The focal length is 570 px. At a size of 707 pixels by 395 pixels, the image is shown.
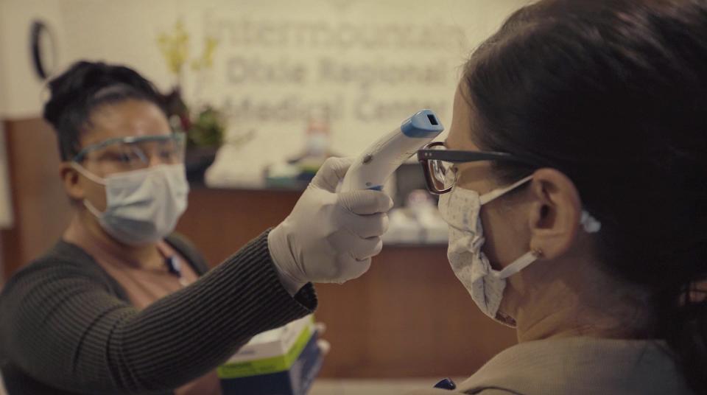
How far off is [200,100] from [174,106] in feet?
4.49

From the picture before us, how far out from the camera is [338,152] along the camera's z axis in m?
4.53

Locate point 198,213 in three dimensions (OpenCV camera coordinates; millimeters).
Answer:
(-809, 83, 2957)

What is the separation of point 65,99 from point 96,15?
3309 mm

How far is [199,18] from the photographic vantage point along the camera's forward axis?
4383 millimetres

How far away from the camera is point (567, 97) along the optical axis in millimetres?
634

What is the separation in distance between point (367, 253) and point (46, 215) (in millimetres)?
2872

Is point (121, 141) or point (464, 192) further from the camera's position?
point (121, 141)

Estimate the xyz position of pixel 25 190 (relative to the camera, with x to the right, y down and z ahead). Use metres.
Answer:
(-1.76, -0.04, 3.04)

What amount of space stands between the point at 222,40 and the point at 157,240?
10.4 feet

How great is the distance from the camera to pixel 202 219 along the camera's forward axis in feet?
9.73

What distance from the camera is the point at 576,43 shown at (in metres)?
0.63

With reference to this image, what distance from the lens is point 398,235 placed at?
9.67ft

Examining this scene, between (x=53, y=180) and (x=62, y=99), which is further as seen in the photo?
(x=53, y=180)

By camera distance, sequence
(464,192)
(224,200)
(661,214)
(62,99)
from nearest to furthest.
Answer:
(661,214) → (464,192) → (62,99) → (224,200)

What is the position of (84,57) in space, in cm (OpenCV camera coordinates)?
(-208, -108, 437)

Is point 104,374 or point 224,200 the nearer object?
point 104,374

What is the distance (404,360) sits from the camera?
3035mm

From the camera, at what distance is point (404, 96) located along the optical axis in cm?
455

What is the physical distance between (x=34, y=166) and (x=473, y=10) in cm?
321

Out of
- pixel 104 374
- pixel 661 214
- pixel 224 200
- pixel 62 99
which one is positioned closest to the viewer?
pixel 661 214

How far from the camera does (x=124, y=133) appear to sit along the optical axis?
1447 mm

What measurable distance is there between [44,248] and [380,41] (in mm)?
2784
